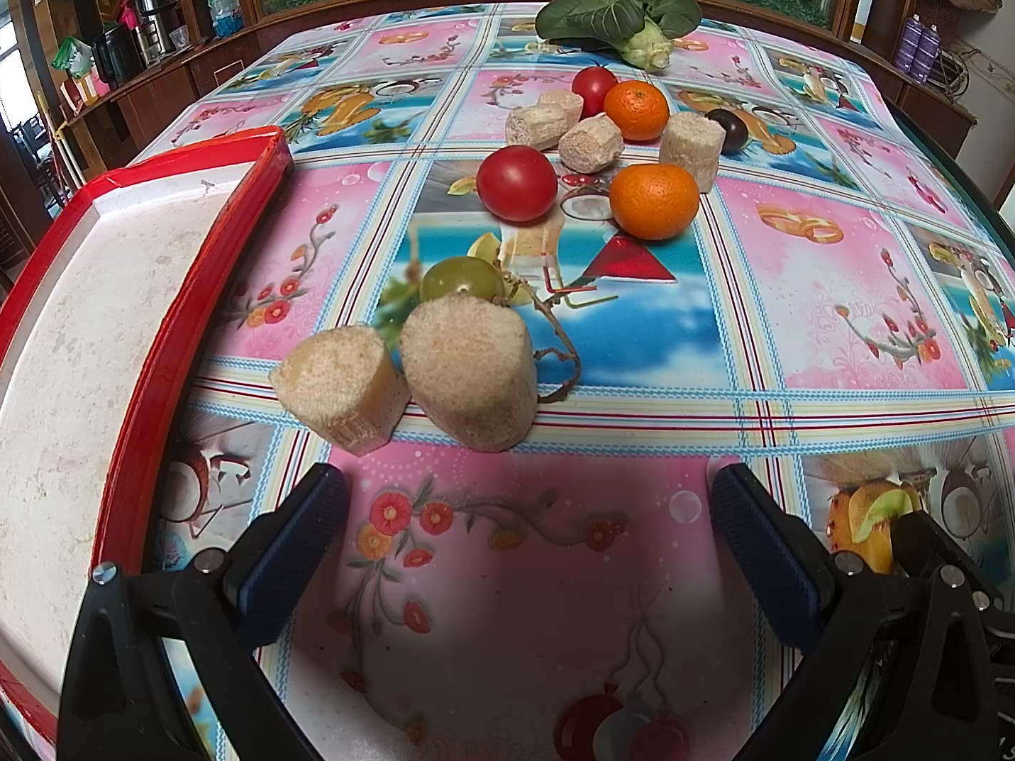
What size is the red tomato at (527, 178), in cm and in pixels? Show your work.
True size: about 3.0 cm
Edge pixels: (482, 201), (552, 166)
Size in the image = sqrt((552 - 482)^2 + (201 - 166)^2) = 78 px
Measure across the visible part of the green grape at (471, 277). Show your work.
True size: about 2.3 cm
Edge pixels: (423, 279), (500, 277)
Size in the image = sqrt((500 - 423)^2 + (279 - 277)^2) = 77 px
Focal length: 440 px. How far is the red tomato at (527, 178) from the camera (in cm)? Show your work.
Distance from the camera = focal length * true size / size in the image = 440 * 3.0 / 78 = 16.9 cm
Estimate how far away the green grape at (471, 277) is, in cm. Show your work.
Distance from the camera = focal length * true size / size in the image = 440 * 2.3 / 77 = 13.1 cm
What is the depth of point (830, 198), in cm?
19.9
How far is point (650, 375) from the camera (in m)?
0.132
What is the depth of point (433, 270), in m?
0.127
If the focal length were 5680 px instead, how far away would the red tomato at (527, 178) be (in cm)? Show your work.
Distance from the camera = focal length * true size / size in the image = 5680 * 3.0 / 78 = 218.5 cm
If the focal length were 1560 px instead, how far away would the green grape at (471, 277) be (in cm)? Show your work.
Distance from the camera = focal length * true size / size in the image = 1560 * 2.3 / 77 = 46.6 cm
